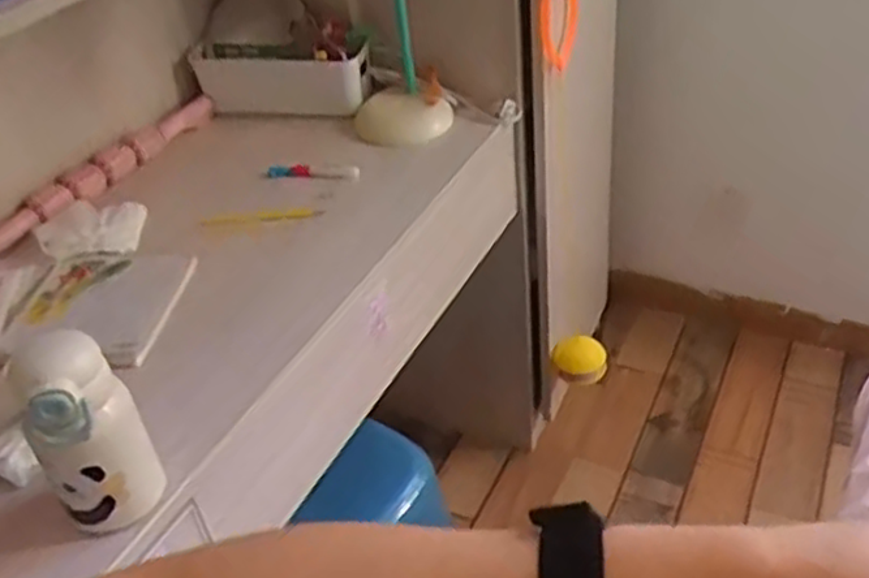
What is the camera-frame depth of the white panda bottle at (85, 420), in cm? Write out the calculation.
Opposite edges: (35, 334), (131, 525)
Actual span across the line of sight: about 17.7 cm
Apparent span = sqrt((131 - 35)^2 + (525 - 334)^2) = 214 px
Focal length: about 870 px
Depth = focal length * actual span / apparent span = 870 * 17.7 / 214 = 72.0 cm
